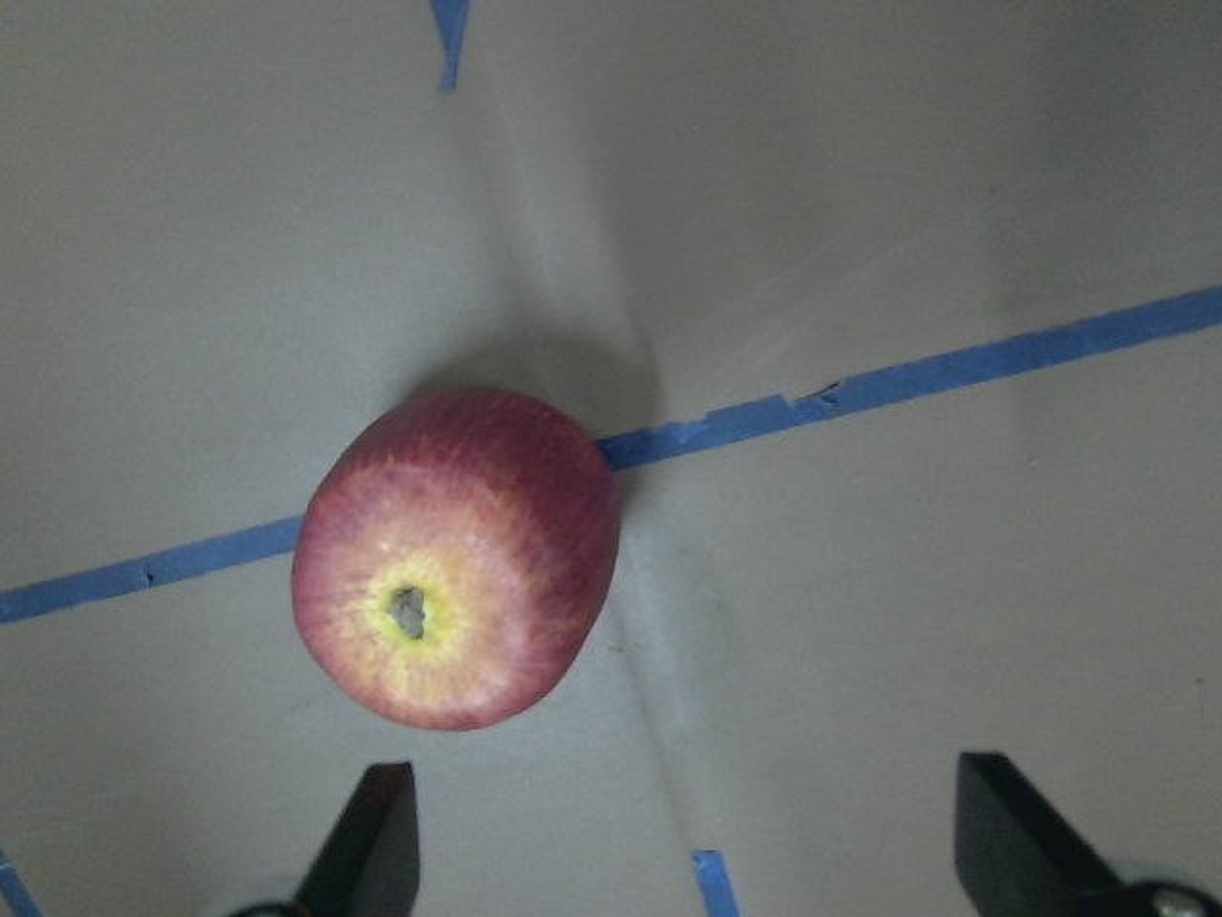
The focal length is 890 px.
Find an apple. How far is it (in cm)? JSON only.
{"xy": [461, 535], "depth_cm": 19.4}
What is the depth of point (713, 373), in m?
0.233
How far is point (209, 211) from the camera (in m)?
0.226
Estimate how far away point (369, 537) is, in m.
0.195
